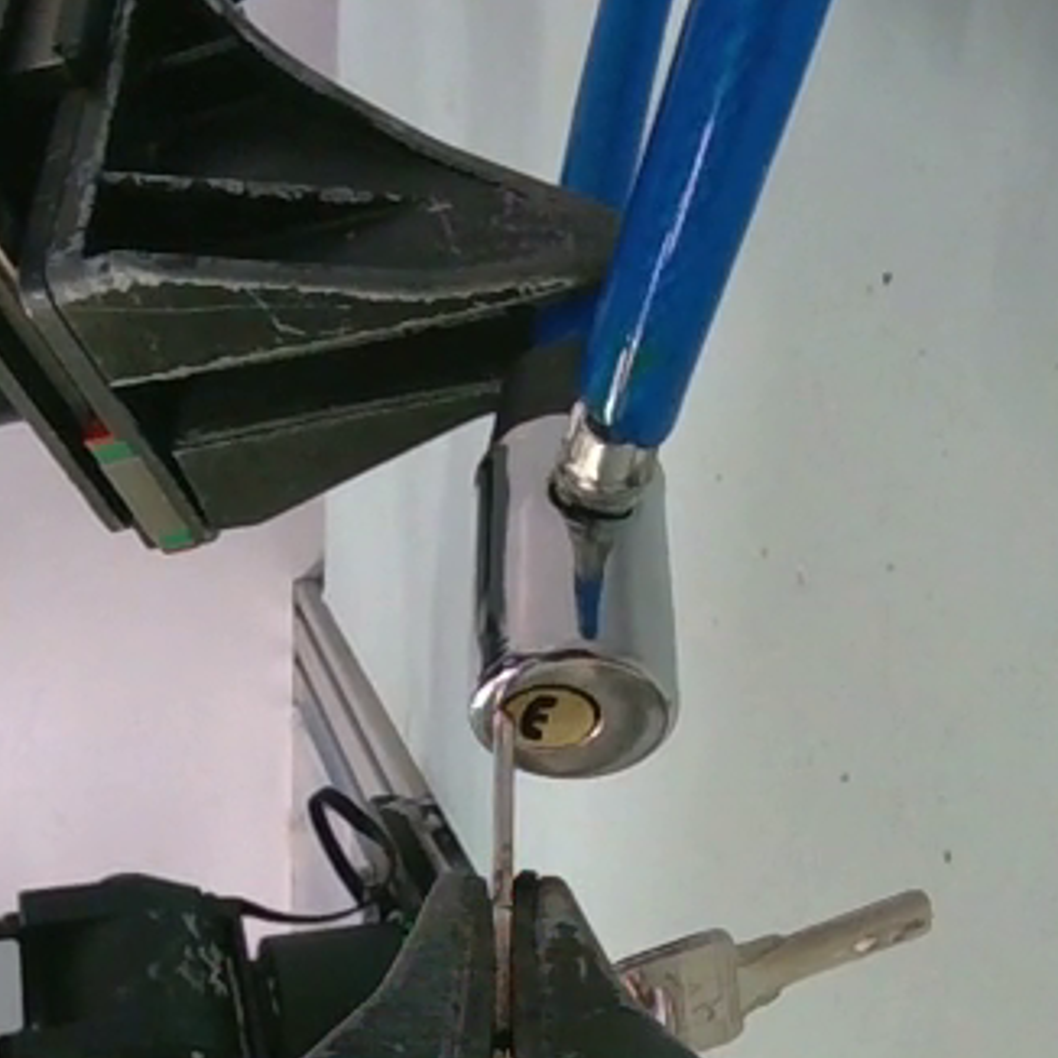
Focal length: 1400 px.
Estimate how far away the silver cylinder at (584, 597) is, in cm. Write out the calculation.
Actual size ≈ 2.2 cm
Endpoints: (478, 597), (670, 597)
Size in pixels = 670 − 478 = 192 px
Distance from the camera = focal length × actual size / size in pixels = 1400 × 2.2 / 192 = 16.0 cm
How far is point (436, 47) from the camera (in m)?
0.45
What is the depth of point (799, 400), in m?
0.26
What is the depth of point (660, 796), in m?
0.33
